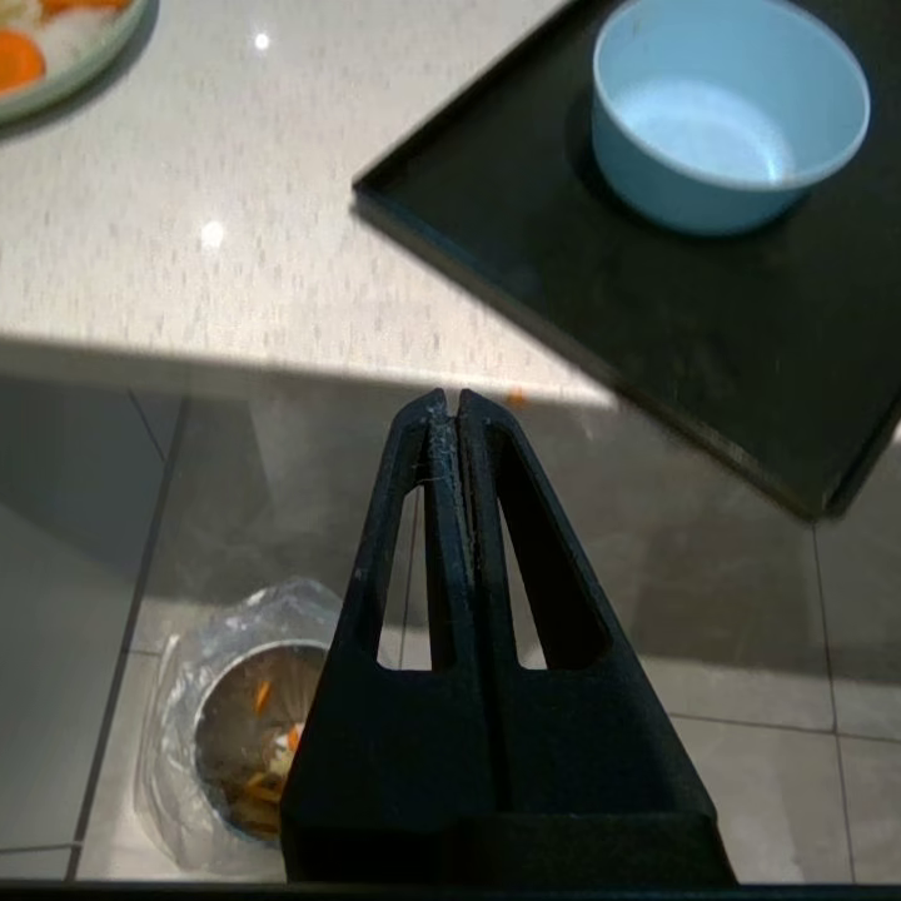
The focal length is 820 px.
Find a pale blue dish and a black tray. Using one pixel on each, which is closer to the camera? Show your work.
Pale blue dish: pixel (730, 113), depth: about 39.5 cm
Black tray: pixel (706, 324), depth: about 35.4 cm
Depths: 35.4 < 39.5
Answer: black tray
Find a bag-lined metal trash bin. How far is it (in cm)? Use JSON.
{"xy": [208, 700], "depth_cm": 80.2}
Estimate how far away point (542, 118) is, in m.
0.410
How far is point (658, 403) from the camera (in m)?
0.328
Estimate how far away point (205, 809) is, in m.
0.763
